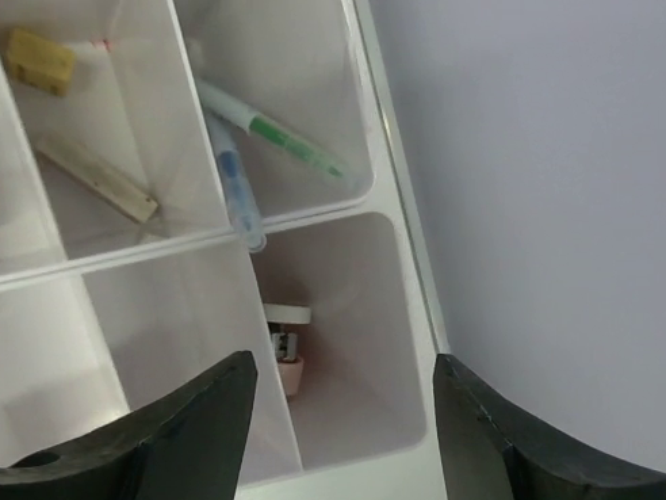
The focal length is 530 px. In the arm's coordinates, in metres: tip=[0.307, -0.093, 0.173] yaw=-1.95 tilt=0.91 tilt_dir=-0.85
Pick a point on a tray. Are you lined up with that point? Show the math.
Tray: at (121, 259)
Where the gripper would land if lowered vertically: (282, 342)
Offset right in the image ≈ -0.050 m
Offset up in the image ≈ 0.029 m
Image right, in the arm's axes = (cos(yaw), sin(yaw)) = (cos(-1.95), sin(-1.95)) = (-0.370, -0.929)
Image up, in the arm's axes = (-sin(yaw), cos(yaw)) = (0.929, -0.370)
Move = offset right × image right + offset up × image up = -0.050 × (-0.370, -0.929) + 0.029 × (0.929, -0.370) = (0.045, 0.036) m
Goal = tip + move = (0.307, -0.093) + (0.045, 0.036) = (0.352, -0.057) m
Length of the move = √(0.045² + 0.036²) = 0.058 m
Lined up (within 0.02 m)? 0.058 ≥ 0.02, so no
